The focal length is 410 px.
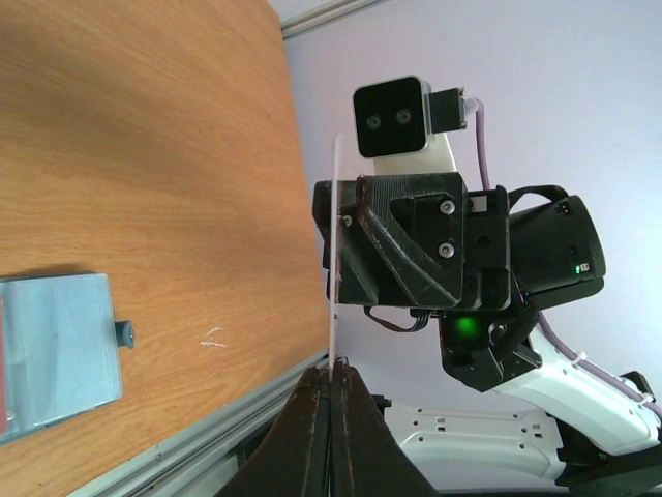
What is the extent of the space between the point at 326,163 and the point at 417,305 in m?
0.70

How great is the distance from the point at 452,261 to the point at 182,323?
31.9 centimetres

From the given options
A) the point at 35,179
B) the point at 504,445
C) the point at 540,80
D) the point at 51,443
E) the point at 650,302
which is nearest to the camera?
the point at 51,443

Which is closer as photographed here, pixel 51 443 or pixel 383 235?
pixel 383 235

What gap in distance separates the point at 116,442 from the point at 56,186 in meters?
0.21

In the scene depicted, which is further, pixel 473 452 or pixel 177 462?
pixel 473 452

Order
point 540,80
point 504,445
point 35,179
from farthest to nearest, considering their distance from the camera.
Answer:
point 540,80 > point 504,445 > point 35,179

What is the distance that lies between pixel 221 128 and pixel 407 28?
48.7 cm

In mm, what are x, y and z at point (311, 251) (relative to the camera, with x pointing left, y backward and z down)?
(30, -778, 11)

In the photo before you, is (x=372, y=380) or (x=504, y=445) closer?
(x=504, y=445)

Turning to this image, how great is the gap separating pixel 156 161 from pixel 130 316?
166 millimetres

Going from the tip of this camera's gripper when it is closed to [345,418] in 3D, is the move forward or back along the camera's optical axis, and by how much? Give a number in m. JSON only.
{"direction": "back", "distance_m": 0.027}

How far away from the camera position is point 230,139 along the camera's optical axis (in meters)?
0.57

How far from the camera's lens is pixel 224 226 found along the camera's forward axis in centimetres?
52.0

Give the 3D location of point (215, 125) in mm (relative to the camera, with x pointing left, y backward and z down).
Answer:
(151, -544, -161)

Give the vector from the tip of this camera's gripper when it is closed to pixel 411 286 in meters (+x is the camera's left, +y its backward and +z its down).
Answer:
(-0.036, -0.081, -0.016)

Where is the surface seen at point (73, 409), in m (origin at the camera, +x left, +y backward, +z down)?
(0.175, -0.276, 0.113)

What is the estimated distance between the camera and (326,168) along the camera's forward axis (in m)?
0.86

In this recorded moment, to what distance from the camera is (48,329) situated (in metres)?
0.27

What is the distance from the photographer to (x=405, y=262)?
0.541ft

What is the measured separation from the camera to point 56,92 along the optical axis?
12.97 inches

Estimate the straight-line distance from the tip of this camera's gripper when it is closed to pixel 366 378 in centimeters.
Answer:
77.2

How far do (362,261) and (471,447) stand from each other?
355mm

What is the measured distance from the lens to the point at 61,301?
0.28 meters

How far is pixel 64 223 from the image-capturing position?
1.031 ft

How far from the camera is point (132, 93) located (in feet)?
1.34

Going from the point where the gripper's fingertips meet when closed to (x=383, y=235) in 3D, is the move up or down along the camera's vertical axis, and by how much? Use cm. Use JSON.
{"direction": "up", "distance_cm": 3.8}
